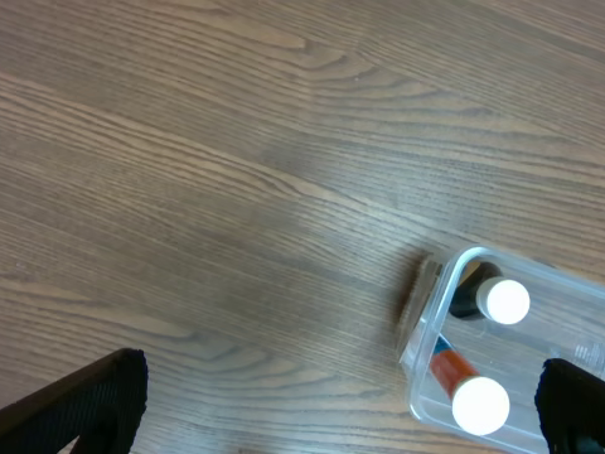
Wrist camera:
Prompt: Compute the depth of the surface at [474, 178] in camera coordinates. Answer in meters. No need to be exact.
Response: 0.37 meters

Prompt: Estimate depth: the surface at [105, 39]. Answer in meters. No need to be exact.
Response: 0.38 meters

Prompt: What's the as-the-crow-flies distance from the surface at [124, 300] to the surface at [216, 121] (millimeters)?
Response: 179 millimeters

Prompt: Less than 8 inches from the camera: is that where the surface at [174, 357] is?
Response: no

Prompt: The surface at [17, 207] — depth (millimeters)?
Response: 379 millimeters

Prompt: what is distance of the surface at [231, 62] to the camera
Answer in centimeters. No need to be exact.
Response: 38 centimeters

